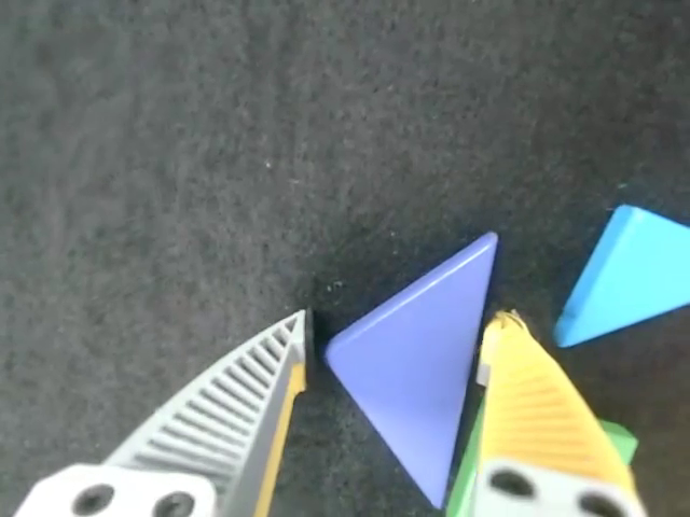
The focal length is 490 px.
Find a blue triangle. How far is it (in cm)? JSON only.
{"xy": [401, 360], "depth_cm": 11.0}
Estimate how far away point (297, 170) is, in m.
0.111
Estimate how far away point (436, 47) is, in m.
0.105
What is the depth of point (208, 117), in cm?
10.9
